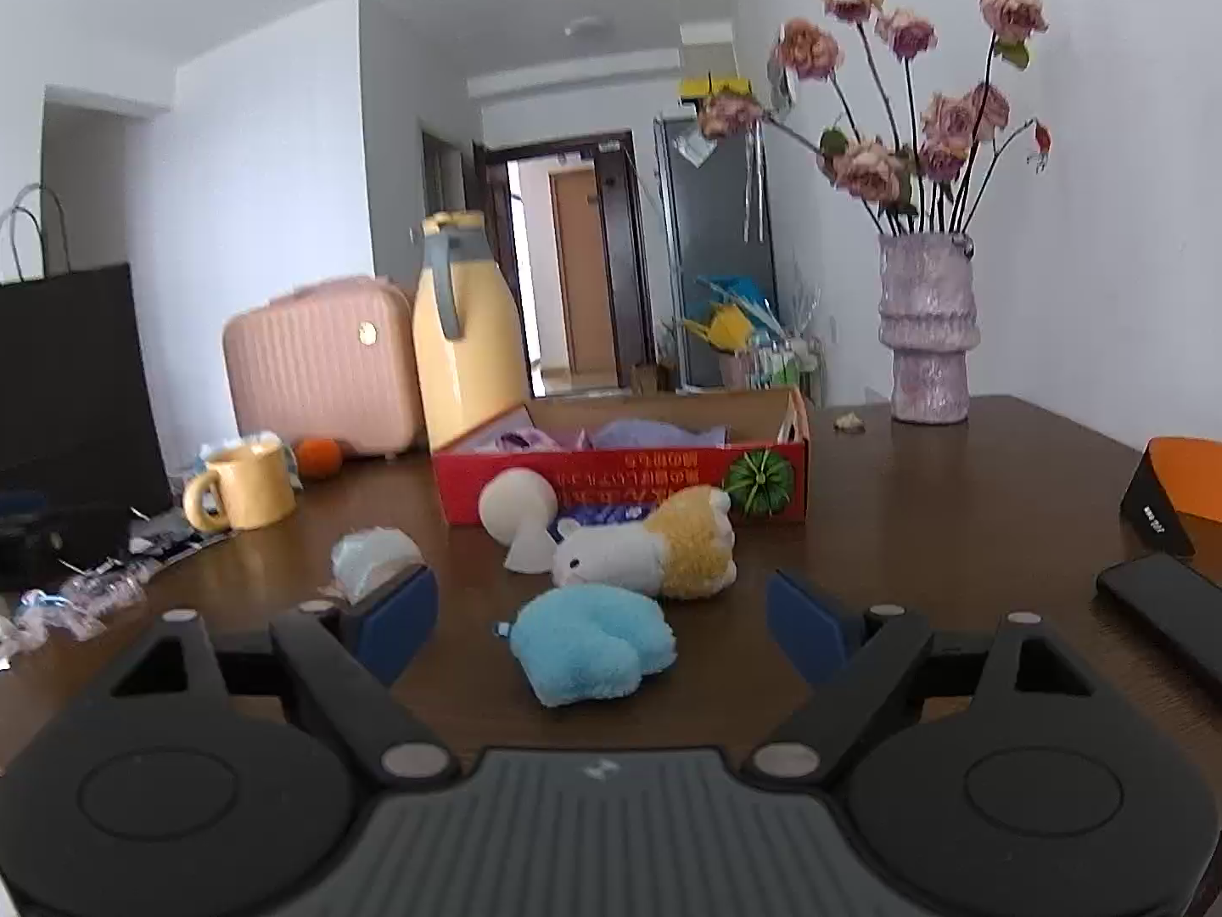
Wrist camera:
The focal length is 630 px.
- Looking at the blue plush cushion seen at (x=581, y=638), how wide is it? Roughly is fine. Write numbers in words.
- three inches
- What is the true 3D distance from the blue plush cushion seen at (x=581, y=638) to the box seen at (x=760, y=466)? Roughly is fine. Write numbers in words.
- nine inches
